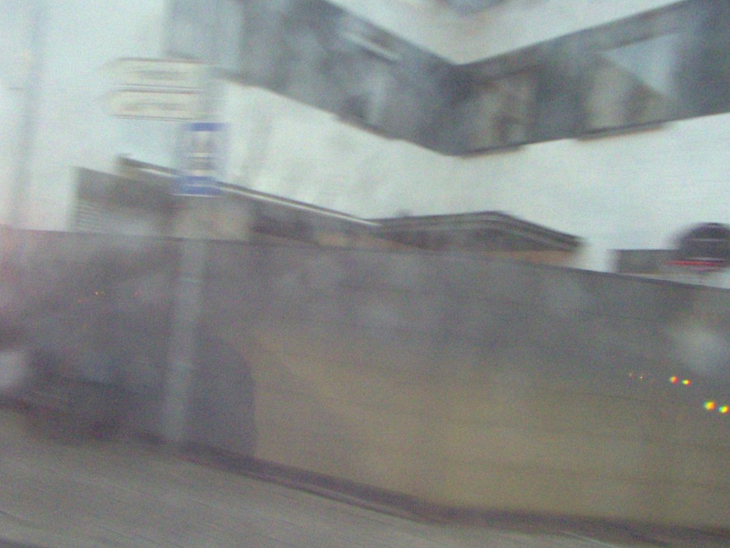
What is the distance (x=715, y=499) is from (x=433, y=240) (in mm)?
7574

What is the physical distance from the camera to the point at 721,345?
539 cm

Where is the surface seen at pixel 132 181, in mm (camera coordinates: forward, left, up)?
(8441, 3081, 1171)

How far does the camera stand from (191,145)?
560 centimetres

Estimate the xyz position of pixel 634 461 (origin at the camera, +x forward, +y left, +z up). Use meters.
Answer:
(5.18, -2.08, -1.41)

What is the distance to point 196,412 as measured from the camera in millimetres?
5735

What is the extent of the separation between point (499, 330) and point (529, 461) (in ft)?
3.24

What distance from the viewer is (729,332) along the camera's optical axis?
17.8 ft

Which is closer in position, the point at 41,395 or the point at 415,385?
the point at 415,385

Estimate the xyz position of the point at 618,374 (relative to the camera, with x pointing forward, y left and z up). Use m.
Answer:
(5.21, -1.96, -0.76)

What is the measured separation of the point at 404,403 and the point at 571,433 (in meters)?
1.29

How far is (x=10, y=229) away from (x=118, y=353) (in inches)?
96.5

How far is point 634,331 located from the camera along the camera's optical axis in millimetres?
5232

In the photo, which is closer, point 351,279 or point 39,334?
point 351,279

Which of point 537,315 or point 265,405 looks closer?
point 537,315

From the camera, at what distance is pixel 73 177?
791cm

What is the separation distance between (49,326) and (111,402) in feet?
5.02

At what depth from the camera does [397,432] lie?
5032 millimetres

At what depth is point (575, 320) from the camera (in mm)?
5142

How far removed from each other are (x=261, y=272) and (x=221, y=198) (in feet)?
2.32

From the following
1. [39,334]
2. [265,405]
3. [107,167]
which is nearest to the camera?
[265,405]

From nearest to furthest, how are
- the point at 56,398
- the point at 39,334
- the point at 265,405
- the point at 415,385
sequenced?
the point at 415,385, the point at 265,405, the point at 56,398, the point at 39,334

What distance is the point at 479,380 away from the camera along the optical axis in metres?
4.97
